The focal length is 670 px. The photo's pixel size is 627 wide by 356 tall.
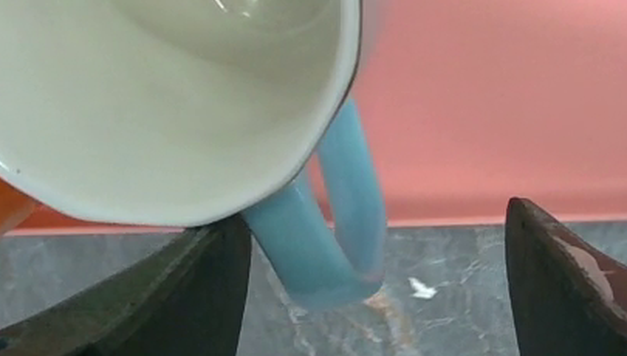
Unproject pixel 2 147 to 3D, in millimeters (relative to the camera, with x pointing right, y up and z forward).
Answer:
(-50, 5, 114)

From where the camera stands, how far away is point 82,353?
0.246 feet

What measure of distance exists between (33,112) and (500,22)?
0.14m

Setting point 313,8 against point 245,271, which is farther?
point 313,8

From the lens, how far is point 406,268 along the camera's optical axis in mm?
249

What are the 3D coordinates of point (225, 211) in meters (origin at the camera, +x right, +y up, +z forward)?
(-0.015, -0.005, 0.118)

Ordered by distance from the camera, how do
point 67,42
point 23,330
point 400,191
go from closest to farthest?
point 23,330 < point 67,42 < point 400,191

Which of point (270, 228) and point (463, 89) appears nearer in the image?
point (270, 228)

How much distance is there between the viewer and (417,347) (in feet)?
0.85

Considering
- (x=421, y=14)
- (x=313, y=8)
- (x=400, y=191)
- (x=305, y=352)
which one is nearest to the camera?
(x=313, y=8)

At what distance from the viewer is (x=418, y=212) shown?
0.23m

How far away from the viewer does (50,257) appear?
0.28 metres

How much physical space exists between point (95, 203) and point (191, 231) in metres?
0.02

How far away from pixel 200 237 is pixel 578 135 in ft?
0.47

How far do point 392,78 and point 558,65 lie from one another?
0.177ft

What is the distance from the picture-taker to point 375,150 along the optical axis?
23.1 cm

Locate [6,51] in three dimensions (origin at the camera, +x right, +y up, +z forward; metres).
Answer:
(-0.053, 0.022, 0.120)

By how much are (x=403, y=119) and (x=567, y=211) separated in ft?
0.21

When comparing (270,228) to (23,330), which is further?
(270,228)

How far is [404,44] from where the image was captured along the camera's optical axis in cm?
21.5

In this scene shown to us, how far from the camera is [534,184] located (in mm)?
223

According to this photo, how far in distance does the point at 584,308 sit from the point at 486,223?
14.9 centimetres

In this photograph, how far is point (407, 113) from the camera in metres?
0.22
